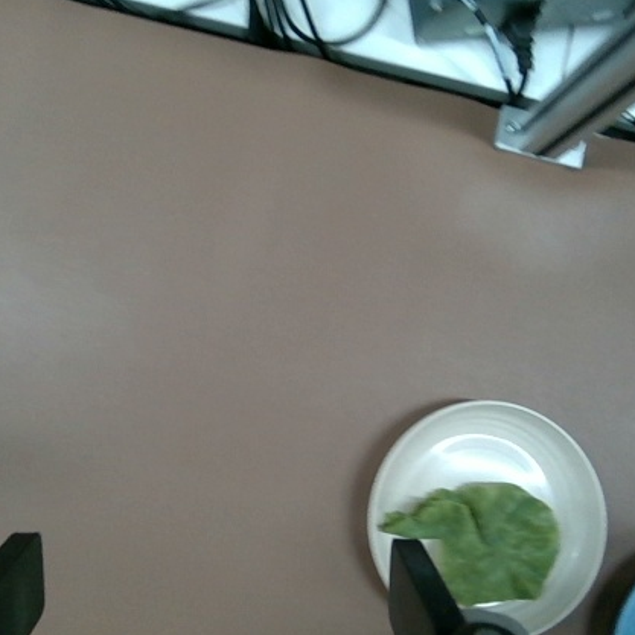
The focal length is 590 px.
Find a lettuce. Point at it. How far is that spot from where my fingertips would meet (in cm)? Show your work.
Where the fingertips would meet: pixel (217, 566), depth ≈ 16.4 cm
Lettuce: pixel (494, 538), depth ≈ 48.7 cm
Ahead = object depth − fingertip depth = 48.7 − 16.4 = 32.3 cm
Right of the fingertips ≈ 20.9 cm
Down from the fingertips ≈ 10.0 cm
Total distance = √(ahead² + right² + down²) = √(32.3² + 20.9² + 10.0²) = 39.8 cm
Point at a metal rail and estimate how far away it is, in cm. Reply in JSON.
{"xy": [615, 63], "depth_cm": 37.5}
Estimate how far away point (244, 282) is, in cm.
51.6
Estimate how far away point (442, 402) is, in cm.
51.2
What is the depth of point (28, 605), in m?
0.142
